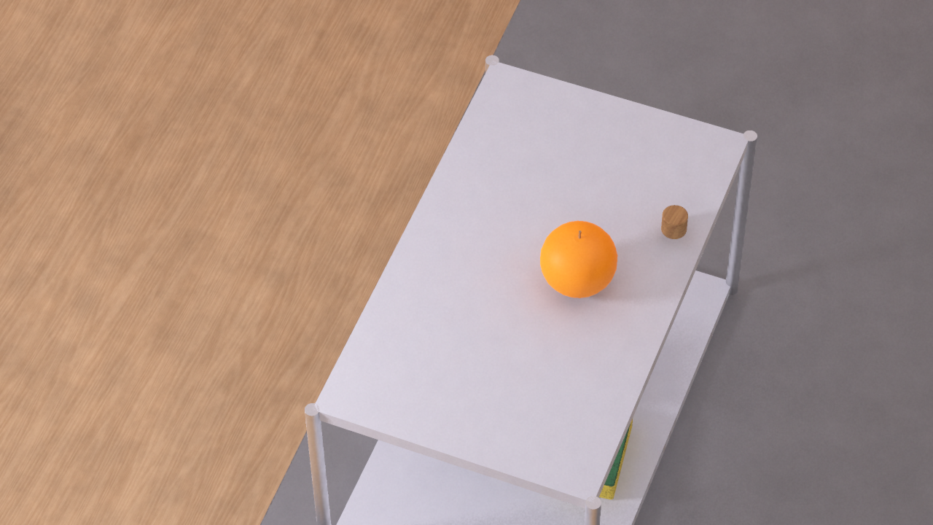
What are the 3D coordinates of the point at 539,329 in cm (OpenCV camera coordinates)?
(7.3, 6.7, 258.5)

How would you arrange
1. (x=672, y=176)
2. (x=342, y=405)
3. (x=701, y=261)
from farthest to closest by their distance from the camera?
(x=701, y=261) → (x=672, y=176) → (x=342, y=405)

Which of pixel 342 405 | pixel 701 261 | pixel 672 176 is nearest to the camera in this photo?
pixel 342 405

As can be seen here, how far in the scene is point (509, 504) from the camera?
276.6cm

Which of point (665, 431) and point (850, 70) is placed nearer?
point (665, 431)

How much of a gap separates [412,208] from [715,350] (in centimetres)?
102.0

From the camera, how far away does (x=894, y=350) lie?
2900 millimetres

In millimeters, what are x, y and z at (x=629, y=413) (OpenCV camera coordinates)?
(159, 148, 2523)

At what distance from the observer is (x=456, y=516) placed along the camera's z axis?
2.758m

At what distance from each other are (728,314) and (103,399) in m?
1.084

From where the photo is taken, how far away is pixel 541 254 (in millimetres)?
2582

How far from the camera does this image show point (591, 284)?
2.563m

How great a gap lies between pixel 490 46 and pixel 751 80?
94.8cm

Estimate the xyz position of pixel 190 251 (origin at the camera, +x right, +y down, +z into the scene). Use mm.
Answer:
(-406, -17, 3796)

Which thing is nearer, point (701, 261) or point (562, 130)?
point (562, 130)

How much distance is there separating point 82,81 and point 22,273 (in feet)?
1.224

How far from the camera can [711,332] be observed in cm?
290.2

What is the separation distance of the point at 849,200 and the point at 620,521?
0.529 meters

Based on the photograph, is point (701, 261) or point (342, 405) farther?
point (701, 261)

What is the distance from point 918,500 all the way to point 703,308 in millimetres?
330

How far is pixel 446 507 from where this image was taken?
2765 mm

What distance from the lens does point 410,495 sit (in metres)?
2.774

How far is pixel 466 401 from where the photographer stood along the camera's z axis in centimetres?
253.3
